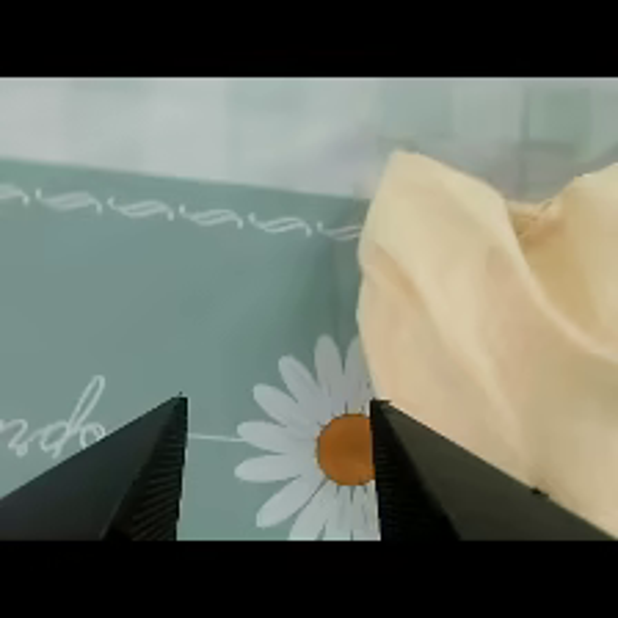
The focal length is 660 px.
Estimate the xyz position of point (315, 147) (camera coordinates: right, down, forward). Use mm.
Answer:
(15, -90, 347)

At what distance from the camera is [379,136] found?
352 mm

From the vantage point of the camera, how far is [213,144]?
34.1 centimetres

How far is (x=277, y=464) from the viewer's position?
1.098 feet

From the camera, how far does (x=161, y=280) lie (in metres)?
0.332

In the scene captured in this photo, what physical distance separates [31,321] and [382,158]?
19.7cm

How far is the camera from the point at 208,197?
33.8 cm

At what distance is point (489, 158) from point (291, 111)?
4.33 inches

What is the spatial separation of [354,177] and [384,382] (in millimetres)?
108

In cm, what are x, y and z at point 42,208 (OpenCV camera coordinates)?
(-12.1, -5.5, 32.8)

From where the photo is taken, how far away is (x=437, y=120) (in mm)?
356

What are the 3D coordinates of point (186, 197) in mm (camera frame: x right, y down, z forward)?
(-52, -62, 337)

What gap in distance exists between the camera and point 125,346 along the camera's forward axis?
1.078 feet

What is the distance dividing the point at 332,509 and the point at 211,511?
61 millimetres

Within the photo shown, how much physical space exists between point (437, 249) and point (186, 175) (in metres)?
0.133

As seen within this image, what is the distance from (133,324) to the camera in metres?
0.329

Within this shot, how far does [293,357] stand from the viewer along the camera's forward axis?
0.338 metres

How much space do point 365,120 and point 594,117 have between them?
129 millimetres
